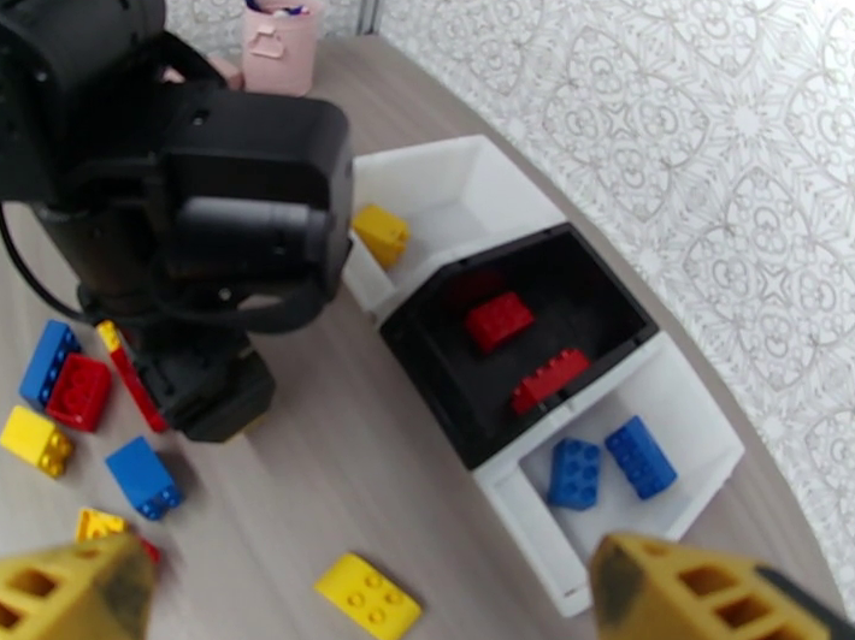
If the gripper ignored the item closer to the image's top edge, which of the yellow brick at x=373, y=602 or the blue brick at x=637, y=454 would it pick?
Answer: The yellow brick
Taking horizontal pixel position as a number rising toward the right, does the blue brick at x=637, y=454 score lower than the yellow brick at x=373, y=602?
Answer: No
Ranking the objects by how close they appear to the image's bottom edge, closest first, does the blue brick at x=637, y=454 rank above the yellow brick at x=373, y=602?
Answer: No
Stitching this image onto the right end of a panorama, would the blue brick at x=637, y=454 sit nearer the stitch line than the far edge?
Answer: No
